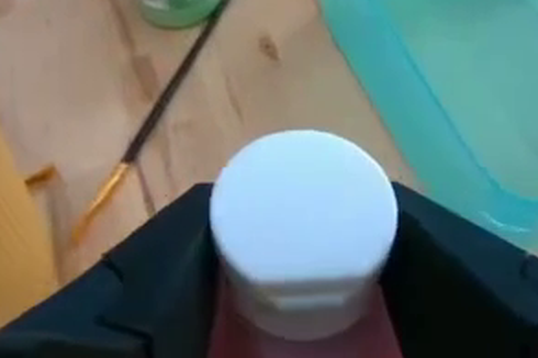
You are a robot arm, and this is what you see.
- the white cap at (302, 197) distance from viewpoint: 3.5 in.
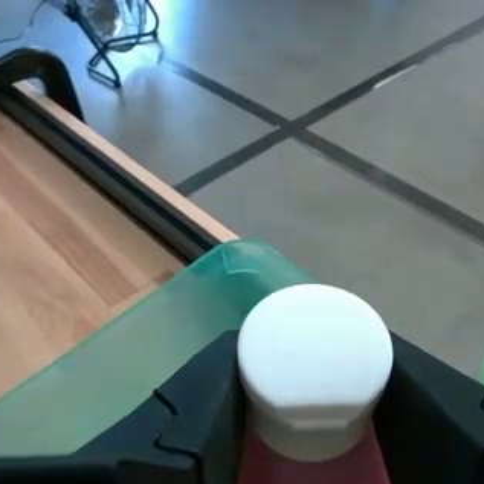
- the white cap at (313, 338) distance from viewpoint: 3.5 in.
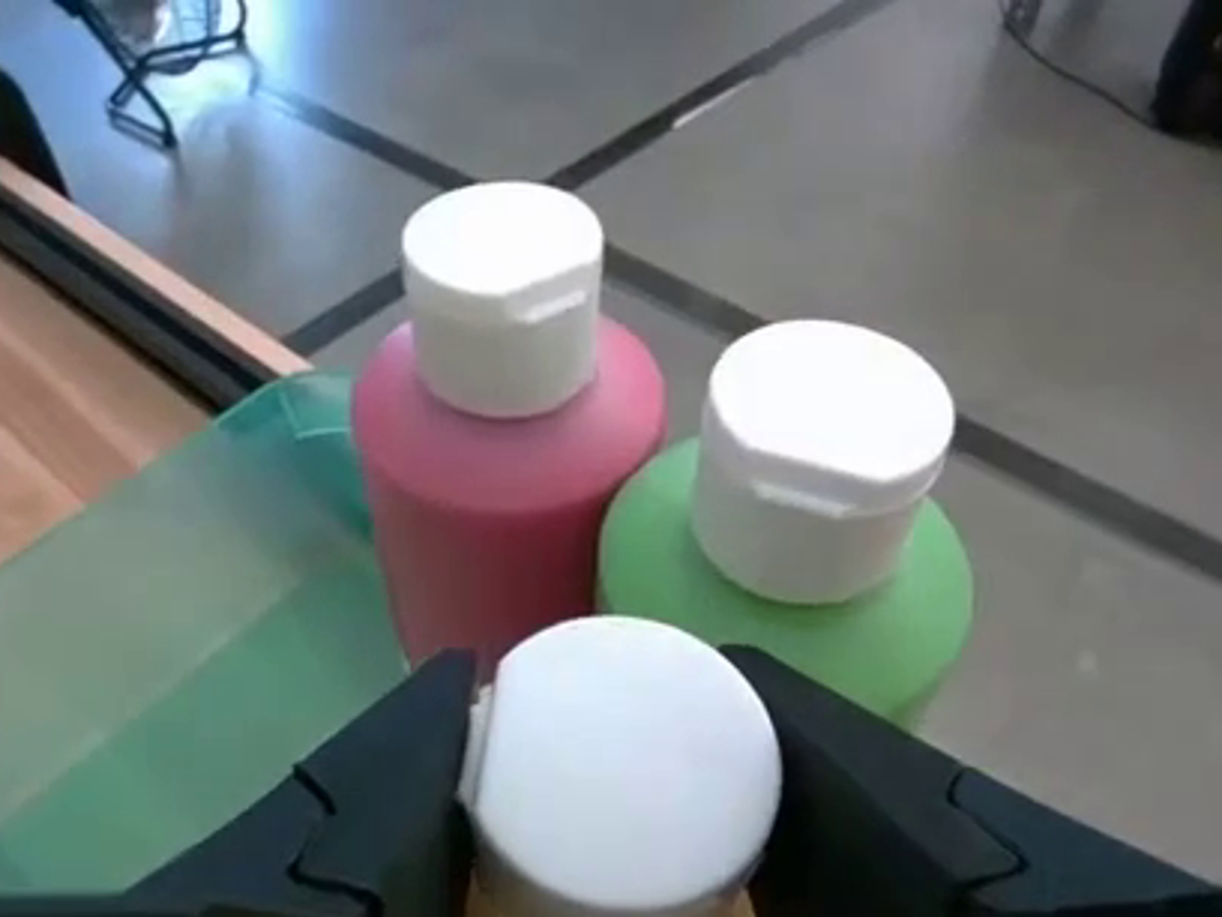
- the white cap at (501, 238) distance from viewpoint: 5.1 in.
